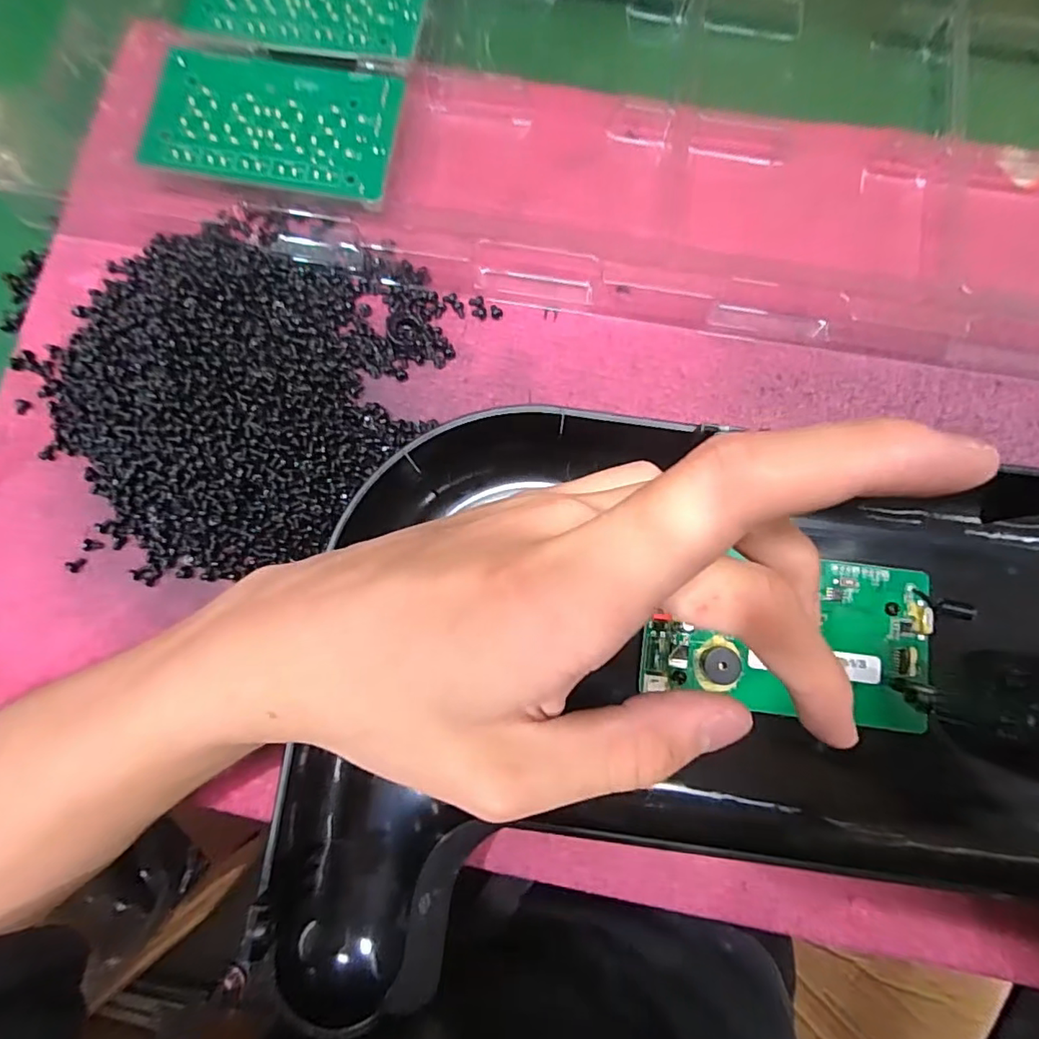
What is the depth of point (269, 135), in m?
0.237
